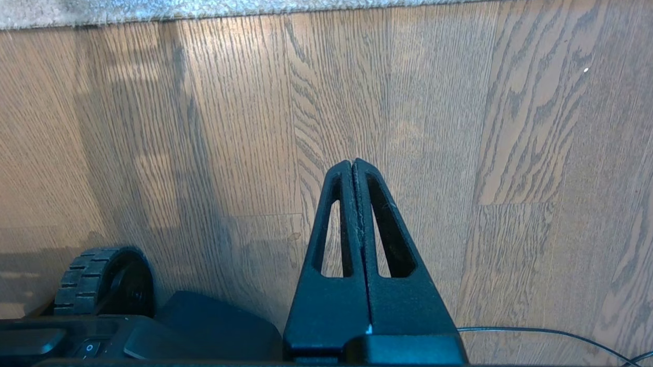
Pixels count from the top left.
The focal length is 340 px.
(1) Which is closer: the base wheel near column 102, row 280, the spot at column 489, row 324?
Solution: I'd say the base wheel near column 102, row 280.
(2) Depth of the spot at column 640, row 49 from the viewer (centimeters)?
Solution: Somewhere near 40.6 cm.
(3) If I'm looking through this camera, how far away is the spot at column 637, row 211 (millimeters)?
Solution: 497 mm from the camera.
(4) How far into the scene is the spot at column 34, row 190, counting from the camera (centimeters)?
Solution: 48.3 cm or so.
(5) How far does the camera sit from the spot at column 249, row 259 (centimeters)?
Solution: 52.7 cm from the camera.
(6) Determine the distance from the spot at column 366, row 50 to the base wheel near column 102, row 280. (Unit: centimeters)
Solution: Approximately 43.7 cm.
